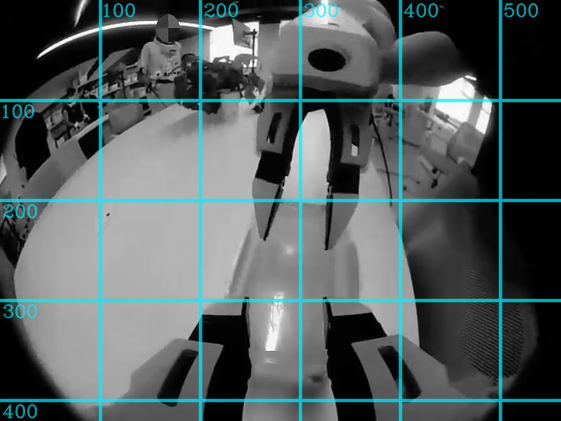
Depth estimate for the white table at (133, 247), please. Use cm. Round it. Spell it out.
Twenty-three centimetres
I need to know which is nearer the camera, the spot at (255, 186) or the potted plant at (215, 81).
The spot at (255, 186)
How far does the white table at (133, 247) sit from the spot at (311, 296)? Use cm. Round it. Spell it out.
Twenty-nine centimetres
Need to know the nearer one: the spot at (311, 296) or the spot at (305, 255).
The spot at (311, 296)
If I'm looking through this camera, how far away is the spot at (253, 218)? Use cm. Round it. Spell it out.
Thirty centimetres
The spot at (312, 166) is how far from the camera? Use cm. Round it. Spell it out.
Forty-three centimetres
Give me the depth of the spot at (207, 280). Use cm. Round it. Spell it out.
Twenty-two centimetres
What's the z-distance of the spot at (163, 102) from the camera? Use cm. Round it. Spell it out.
One hundred centimetres
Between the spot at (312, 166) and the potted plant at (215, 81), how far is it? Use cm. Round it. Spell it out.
Forty-seven centimetres
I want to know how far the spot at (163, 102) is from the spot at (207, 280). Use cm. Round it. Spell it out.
One hundred forty-five centimetres
